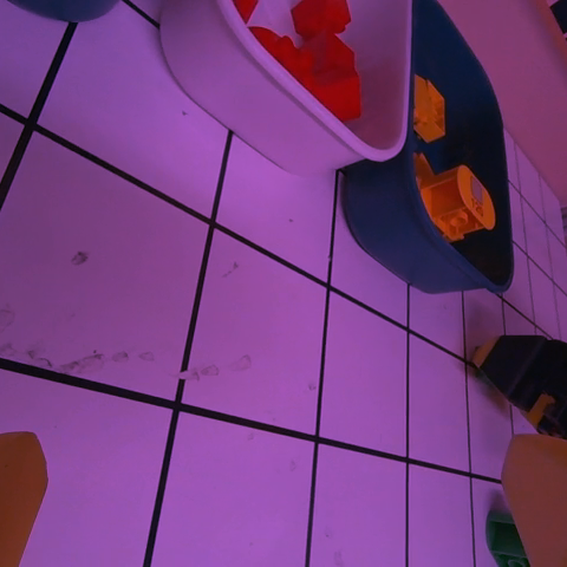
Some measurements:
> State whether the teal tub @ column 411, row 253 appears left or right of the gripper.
Looks like right.
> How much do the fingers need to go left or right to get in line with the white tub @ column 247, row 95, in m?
Maybe 0.013 m to the left.
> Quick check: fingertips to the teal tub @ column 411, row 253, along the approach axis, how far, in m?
Something like 0.240 m.
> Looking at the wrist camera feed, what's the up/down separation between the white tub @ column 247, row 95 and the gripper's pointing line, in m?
Moving 0.053 m up aligns it.
